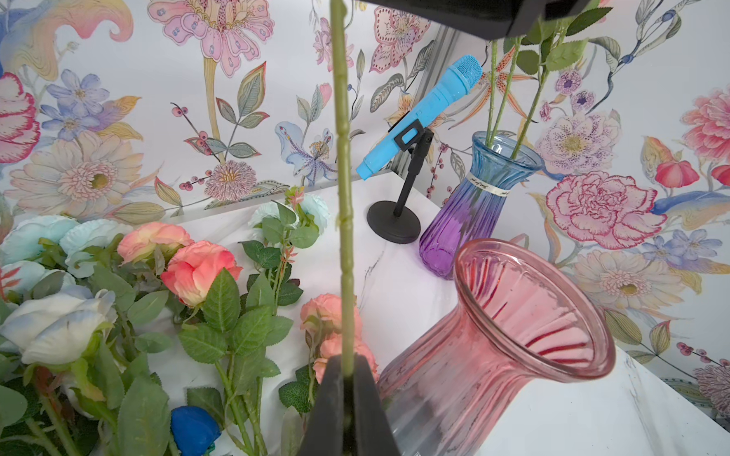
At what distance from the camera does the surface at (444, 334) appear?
I'd estimate 221 mm.
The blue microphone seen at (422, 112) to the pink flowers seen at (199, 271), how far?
Straight line: 361 mm.
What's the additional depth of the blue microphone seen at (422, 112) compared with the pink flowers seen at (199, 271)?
By about 145 mm.
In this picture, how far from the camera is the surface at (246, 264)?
About 398 mm.
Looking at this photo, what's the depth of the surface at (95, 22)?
It's roughly 267 mm from the lens.
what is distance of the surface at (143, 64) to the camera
Roughly 310 mm.
